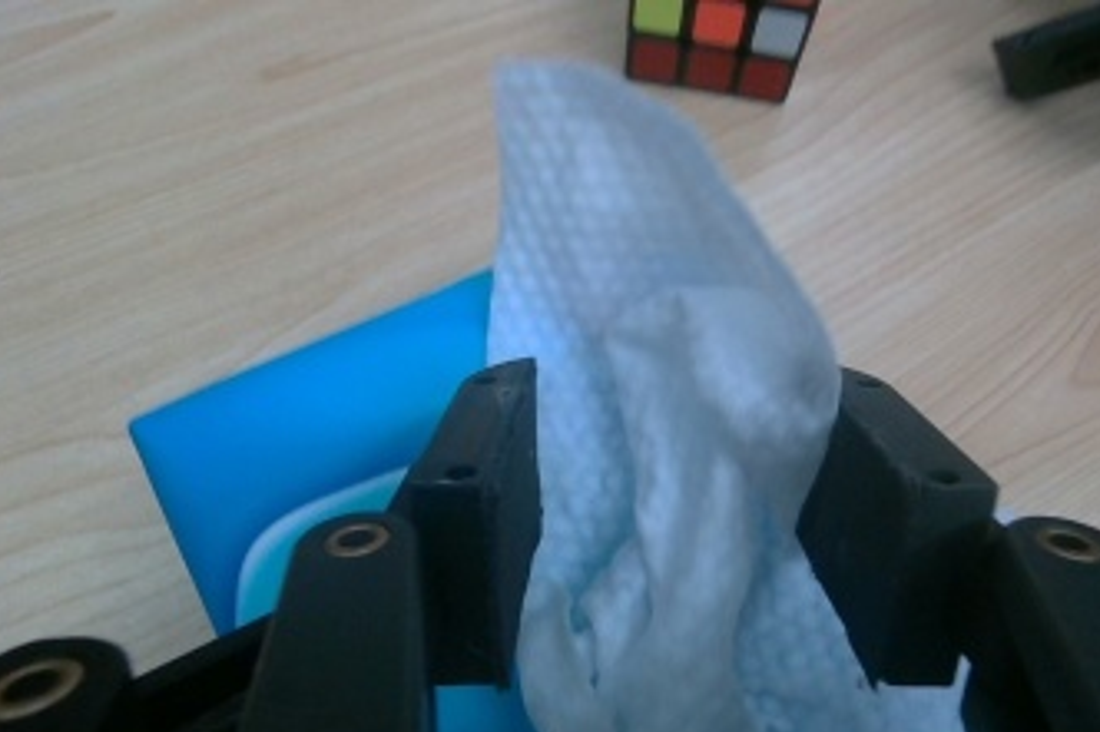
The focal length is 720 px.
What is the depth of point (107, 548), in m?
0.18
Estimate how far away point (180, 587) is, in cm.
17.7
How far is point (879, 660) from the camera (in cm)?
7.9
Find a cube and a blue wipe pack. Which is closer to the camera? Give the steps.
Cube: pixel (714, 44), depth: about 22.5 cm
Blue wipe pack: pixel (273, 442), depth: about 11.9 cm
Comparison: 11.9 < 22.5
Answer: blue wipe pack
